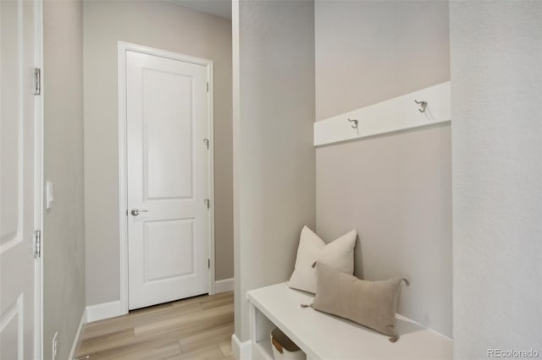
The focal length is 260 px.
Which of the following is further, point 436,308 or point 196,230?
point 196,230

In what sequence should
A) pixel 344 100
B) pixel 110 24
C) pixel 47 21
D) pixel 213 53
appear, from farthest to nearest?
pixel 213 53
pixel 110 24
pixel 344 100
pixel 47 21

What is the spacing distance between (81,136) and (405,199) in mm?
2411

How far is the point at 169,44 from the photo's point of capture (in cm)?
256

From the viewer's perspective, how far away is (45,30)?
120cm

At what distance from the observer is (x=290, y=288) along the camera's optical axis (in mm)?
1729

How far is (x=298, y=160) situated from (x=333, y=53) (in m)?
0.78

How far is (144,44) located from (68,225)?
5.76 ft

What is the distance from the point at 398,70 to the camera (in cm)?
141

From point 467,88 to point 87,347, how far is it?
8.56 feet

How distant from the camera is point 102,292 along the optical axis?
2.27 metres

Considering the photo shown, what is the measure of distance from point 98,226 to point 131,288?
2.06 ft

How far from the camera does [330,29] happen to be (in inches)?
73.5

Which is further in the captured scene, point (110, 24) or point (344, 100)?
point (110, 24)

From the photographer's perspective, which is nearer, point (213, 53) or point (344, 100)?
point (344, 100)

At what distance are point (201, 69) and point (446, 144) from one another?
2.34 metres

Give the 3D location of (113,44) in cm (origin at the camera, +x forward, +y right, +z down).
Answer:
(231, -138, -119)

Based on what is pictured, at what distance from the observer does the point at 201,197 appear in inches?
106

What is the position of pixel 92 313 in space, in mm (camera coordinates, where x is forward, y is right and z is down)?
(2219, -1499, 1122)

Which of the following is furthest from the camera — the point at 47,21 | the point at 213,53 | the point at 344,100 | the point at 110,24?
the point at 213,53

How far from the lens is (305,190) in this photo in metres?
1.96

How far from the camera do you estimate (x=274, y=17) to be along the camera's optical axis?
1.84 meters

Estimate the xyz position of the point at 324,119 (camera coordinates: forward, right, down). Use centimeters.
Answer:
(190, 39, -44)
